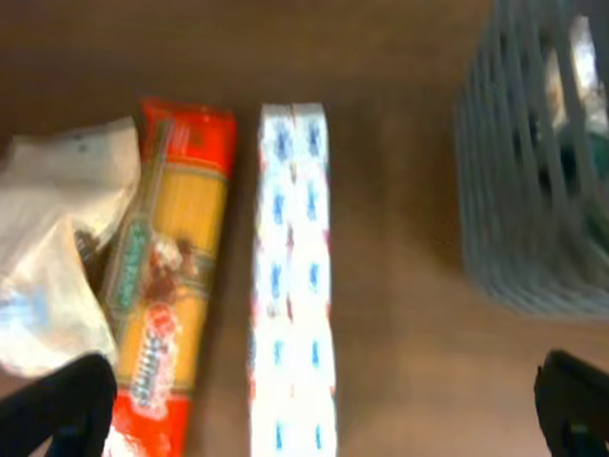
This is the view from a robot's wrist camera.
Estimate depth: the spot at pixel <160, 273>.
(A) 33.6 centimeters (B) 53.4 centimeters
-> (A) 33.6 centimeters
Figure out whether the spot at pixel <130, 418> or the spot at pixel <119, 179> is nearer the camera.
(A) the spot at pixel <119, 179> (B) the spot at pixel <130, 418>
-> (B) the spot at pixel <130, 418>
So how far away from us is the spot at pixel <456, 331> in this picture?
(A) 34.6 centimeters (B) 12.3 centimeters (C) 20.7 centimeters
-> (A) 34.6 centimeters
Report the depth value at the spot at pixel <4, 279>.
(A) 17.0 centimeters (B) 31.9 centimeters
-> (B) 31.9 centimeters
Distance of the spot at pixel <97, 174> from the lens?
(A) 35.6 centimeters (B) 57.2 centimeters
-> (A) 35.6 centimeters
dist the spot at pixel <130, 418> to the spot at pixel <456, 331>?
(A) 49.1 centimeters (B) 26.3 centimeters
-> (B) 26.3 centimeters
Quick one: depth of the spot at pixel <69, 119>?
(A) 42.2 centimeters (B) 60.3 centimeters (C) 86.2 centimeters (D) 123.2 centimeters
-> (A) 42.2 centimeters
